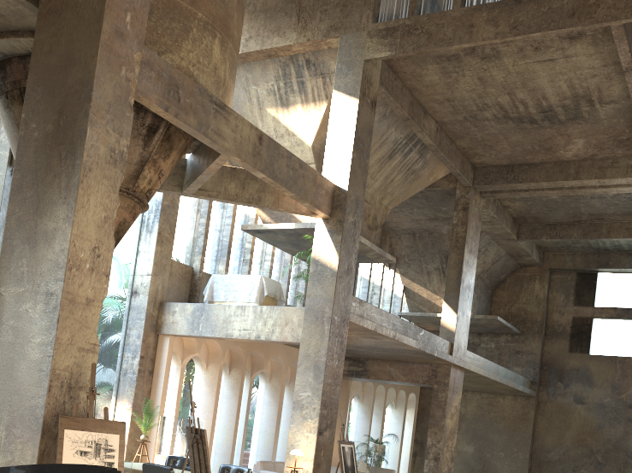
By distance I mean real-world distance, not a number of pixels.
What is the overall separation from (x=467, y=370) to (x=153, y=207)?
9.92m

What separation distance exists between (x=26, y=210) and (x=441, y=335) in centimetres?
1419

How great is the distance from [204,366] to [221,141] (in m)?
8.00

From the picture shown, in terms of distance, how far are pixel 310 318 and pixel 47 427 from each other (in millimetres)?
7271

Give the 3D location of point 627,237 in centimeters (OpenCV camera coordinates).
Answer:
(977, 8, 2421)

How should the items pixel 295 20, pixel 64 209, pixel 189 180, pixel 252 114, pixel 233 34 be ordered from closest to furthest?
1. pixel 64 209
2. pixel 233 34
3. pixel 189 180
4. pixel 295 20
5. pixel 252 114

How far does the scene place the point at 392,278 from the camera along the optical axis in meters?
27.3

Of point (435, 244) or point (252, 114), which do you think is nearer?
point (252, 114)

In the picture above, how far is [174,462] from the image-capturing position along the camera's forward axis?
1292 centimetres

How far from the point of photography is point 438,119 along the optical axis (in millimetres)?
18817

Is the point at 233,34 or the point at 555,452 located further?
the point at 555,452

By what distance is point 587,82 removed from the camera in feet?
53.2

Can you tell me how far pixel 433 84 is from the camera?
17.1m

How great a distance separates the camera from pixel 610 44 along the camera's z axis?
14.8m

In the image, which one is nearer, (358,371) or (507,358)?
(358,371)

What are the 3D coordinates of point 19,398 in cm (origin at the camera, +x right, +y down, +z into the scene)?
(-312, 168, 765)

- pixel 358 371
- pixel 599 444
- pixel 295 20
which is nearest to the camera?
pixel 295 20

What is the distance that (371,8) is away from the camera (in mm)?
15442

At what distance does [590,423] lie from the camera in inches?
1055

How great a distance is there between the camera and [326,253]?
1442 cm

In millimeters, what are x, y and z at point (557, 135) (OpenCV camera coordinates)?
(5752, -2354, 18829)

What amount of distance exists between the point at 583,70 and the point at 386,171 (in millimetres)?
5396

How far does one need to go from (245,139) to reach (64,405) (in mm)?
5761
